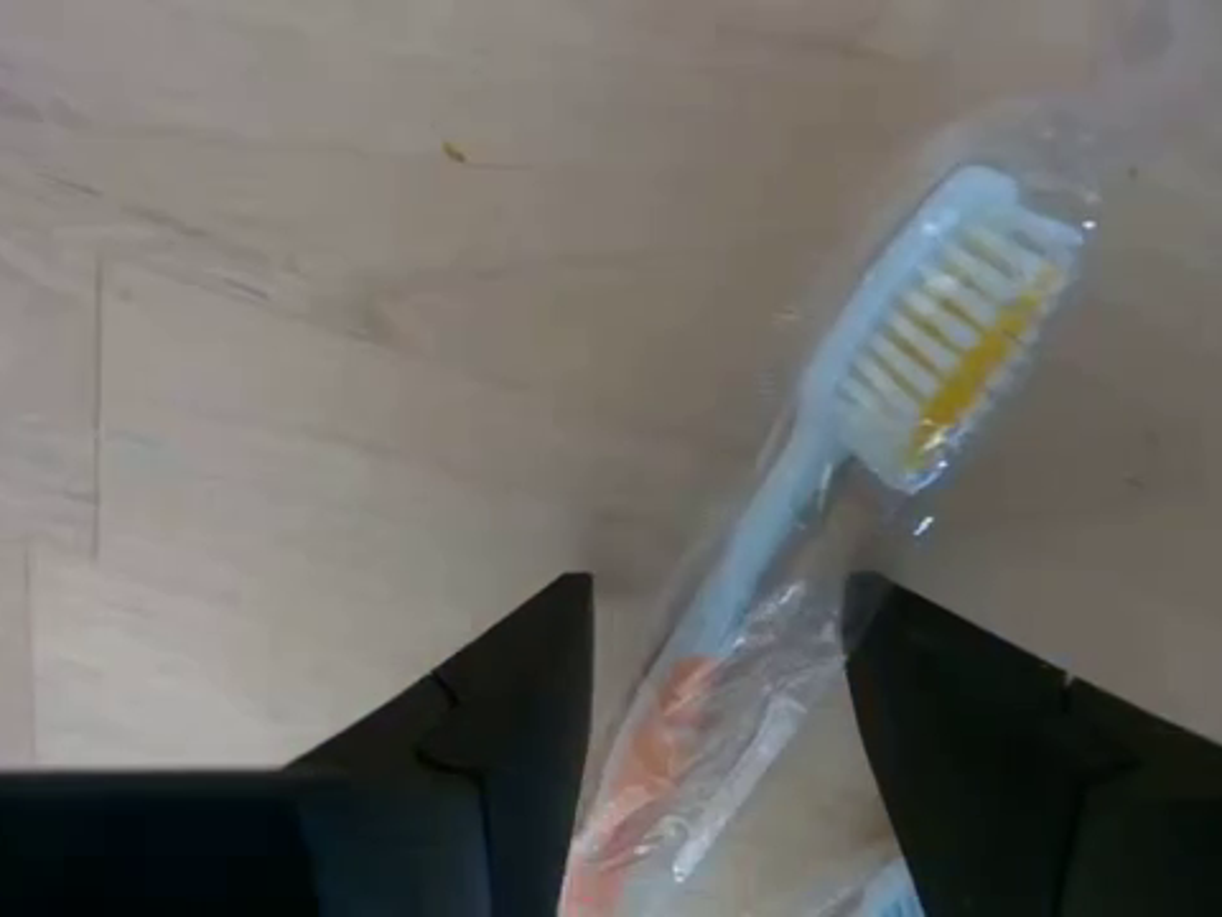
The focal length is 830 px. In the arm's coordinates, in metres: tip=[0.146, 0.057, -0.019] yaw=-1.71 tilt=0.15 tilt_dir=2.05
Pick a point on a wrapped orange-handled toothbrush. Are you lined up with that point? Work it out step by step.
Wrapped orange-handled toothbrush: pixel (889, 383)
Going straight down, the gripper lands at: (717, 604)
Error right in the picture ≈ 0.016 m
Error up in the picture ≈ 0.035 m
Picture right, in the arm's axes = (cos(yaw), sin(yaw)) = (cos(-1.71), sin(-1.71)) = (-0.139, -0.990)
Picture up, in the arm's axes = (-sin(yaw), cos(yaw)) = (0.990, -0.139)
Move = error right · picture right + error up · picture up = 0.016 · (-0.139, -0.990) + 0.035 · (0.990, -0.139) = (0.032, -0.021) m
Target = tip + move = (0.146, 0.057) + (0.032, -0.021) = (0.178, 0.036) m
Length of the move = √(0.032² + (-0.021)²) = 0.038 m
Lined up (within 0.02 m)? 0.038 ≥ 0.02, so no
